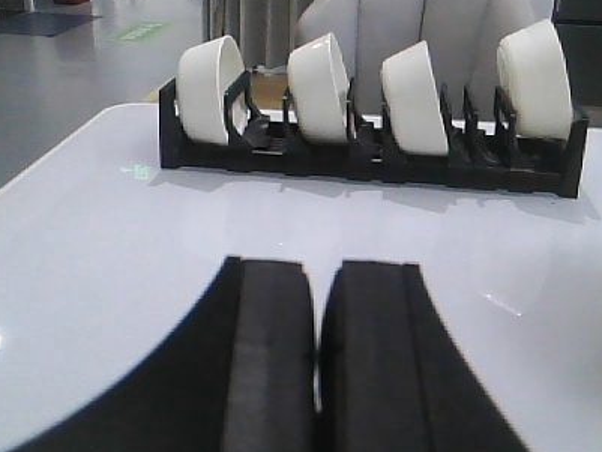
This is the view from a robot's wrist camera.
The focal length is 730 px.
### Please compare the surface at [185, 147] and the surface at [484, 81] and say which is nearer to the camera. Format: JSON
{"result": "surface at [185, 147]"}

### Let me know the depth of the surface at [299, 138]. Use centimeters. Format: JSON
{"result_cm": 72.9}

### How far apart are the surface at [409, 298] and the surface at [299, 138] in real space, point to point? Use centimeters. Format: JSON
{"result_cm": 63.3}

### depth from camera for the surface at [335, 283]
Use centimeters. Format: JSON
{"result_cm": 11.0}

### Quick one: depth of the surface at [409, 298]? Use centimeters. Format: JSON
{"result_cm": 10.4}

